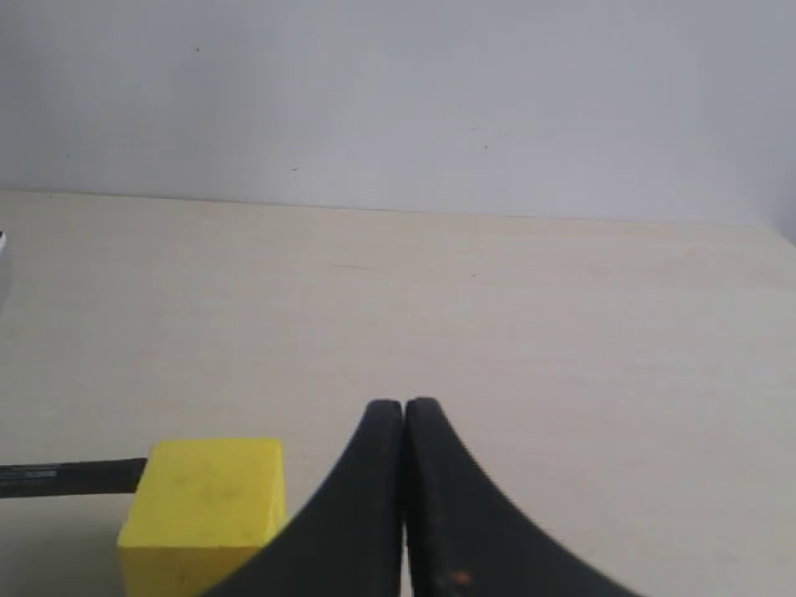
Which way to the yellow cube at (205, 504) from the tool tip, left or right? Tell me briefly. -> For the yellow cube at (205, 504), it's left.
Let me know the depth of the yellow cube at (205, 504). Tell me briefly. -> Depth: 23.2 cm.
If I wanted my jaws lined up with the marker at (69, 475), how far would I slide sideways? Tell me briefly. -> For the marker at (69, 475): 13.3 cm to the left.
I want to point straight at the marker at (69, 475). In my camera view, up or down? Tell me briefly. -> I'd say down.
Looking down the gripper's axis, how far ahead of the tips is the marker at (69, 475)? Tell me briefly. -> 10.7 cm more.
